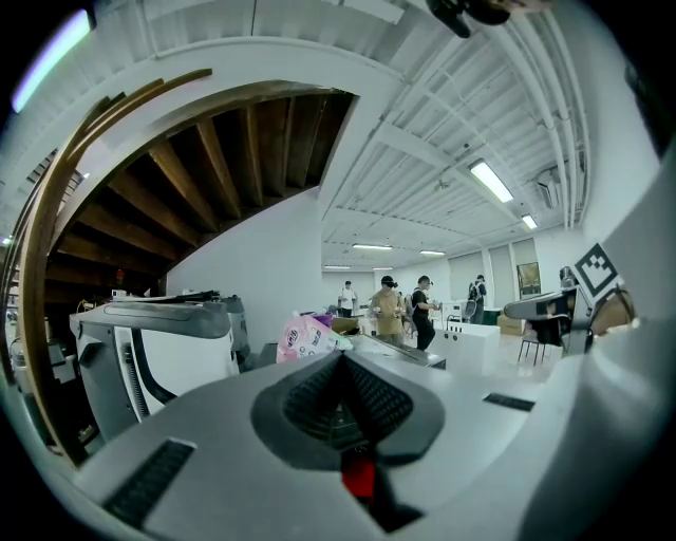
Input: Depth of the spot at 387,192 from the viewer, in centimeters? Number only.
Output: 221.5
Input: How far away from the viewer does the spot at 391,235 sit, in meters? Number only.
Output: 3.822
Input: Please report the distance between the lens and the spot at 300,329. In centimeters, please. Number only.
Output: 56.4
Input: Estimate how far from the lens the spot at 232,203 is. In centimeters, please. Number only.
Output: 121.0
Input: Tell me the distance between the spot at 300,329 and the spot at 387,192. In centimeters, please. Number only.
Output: 235.1
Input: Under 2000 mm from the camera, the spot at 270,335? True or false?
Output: true
